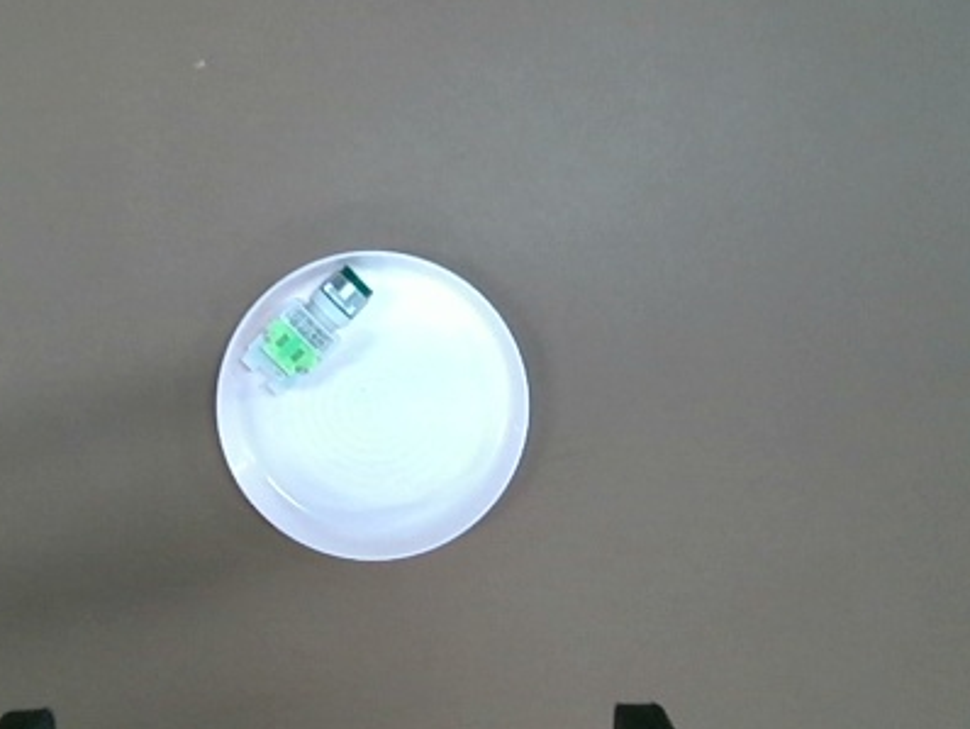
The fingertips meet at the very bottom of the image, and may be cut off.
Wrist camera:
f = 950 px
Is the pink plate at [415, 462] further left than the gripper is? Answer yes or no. no
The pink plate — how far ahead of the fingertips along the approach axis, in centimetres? around 41.0 cm
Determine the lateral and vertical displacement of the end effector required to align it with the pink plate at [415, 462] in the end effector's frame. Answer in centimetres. right: 2.5 cm, down: 3.7 cm
